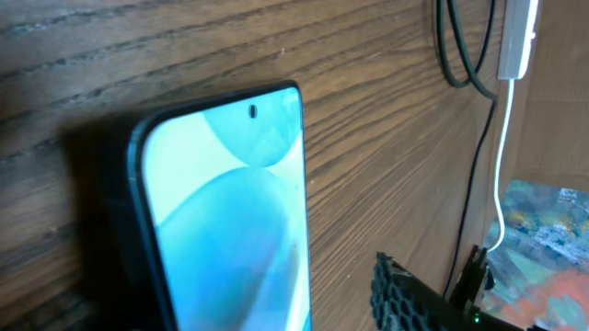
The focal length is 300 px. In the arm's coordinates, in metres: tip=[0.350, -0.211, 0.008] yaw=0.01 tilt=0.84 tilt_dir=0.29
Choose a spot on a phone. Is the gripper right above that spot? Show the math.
Phone: at (215, 234)
Where the gripper would land: (246, 245)
Error right in the image ≈ -0.026 m
Error up in the image ≈ 0.021 m
Image right, in the arm's axes = (cos(yaw), sin(yaw)) = (cos(0.01), sin(0.01)) = (1.000, 0.010)
Image up, in the arm's axes = (-sin(yaw), cos(yaw)) = (-0.010, 1.000)
Move = error right × image right + error up × image up = -0.026 × (1.000, 0.010) + 0.021 × (-0.010, 1.000) = (-0.026, 0.021) m
Target = tip + move = (0.350, -0.211) + (-0.026, 0.021) = (0.324, -0.190) m
Distance to move = √((-0.026)² + 0.021²) = 0.033 m
Lined up (within 0.02 m)? 0.033 ≥ 0.02, so no
